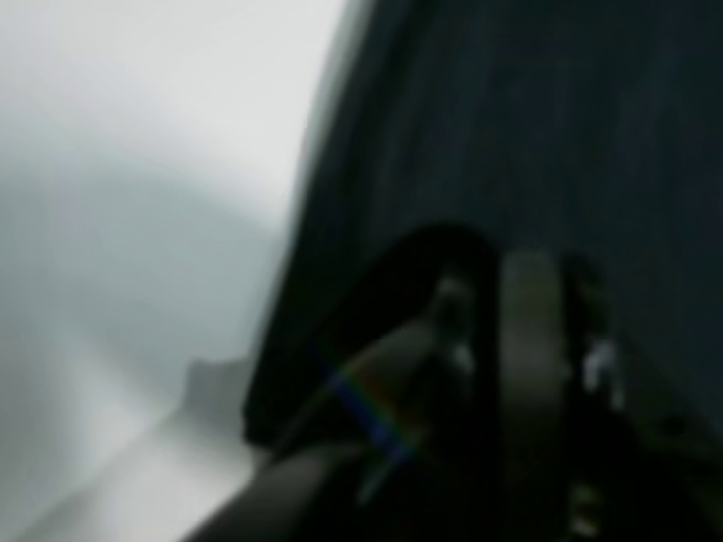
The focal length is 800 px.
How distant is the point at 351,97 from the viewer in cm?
20.2

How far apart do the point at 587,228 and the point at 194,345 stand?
9.8 centimetres

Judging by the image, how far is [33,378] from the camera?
0.179 metres

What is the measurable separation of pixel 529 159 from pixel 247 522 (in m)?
0.149

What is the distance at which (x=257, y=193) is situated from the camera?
0.635 feet

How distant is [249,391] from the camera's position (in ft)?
0.595

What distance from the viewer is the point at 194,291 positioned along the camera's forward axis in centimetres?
18.6

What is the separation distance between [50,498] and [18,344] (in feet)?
0.107

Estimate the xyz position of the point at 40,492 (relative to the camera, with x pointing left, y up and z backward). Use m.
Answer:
(0.063, -0.045, -0.173)

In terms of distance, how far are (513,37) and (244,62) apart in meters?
0.069

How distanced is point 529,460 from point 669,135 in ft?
0.476

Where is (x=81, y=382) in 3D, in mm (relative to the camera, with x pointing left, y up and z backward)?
(57, -24, -179)

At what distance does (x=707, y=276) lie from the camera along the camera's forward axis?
0.200m

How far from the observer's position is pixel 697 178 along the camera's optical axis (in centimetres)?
20.7

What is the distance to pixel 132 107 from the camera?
0.642ft

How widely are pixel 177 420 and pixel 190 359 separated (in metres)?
0.013

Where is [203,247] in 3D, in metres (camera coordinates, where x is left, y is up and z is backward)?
(0.034, 0.005, -0.189)

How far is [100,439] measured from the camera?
0.578ft
